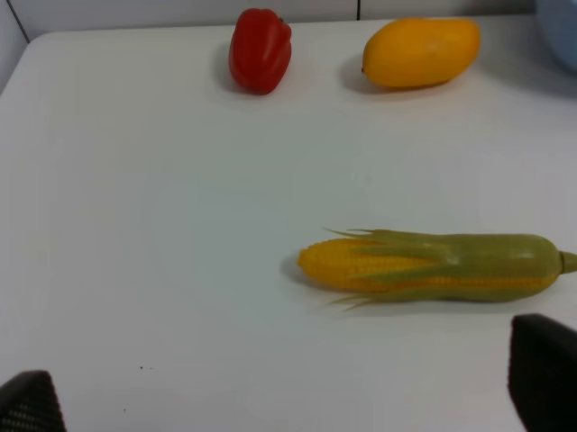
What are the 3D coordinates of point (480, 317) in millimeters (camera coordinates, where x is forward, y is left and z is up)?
(337, -117, -64)

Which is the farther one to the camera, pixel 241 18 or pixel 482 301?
pixel 241 18

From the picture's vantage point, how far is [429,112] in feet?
1.516

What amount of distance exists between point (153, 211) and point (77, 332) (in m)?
0.102

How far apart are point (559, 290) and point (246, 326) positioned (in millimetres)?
197

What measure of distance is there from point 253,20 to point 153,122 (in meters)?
0.122

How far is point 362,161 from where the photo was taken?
428 millimetres

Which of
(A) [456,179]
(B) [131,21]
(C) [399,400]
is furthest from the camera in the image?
(B) [131,21]

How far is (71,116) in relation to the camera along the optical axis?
47.4 cm

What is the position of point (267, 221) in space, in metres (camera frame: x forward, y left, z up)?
(0.391, 0.014, -0.006)

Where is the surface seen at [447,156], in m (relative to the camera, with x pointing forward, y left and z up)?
(0.428, -0.125, 0.044)

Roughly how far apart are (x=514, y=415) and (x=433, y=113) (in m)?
0.252

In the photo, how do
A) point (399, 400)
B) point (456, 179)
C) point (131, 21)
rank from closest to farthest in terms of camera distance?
point (399, 400) < point (456, 179) < point (131, 21)

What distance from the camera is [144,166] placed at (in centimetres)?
43.1

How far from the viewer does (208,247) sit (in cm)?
37.8

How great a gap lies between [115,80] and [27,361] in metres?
0.274

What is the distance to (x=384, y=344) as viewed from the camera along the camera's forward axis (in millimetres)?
327

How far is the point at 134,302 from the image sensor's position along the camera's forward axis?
352mm

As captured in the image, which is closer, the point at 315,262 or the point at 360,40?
the point at 315,262

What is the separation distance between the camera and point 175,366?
322 millimetres

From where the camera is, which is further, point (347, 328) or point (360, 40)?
point (360, 40)

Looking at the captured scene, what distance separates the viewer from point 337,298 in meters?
0.349

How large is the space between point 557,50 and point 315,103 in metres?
0.207
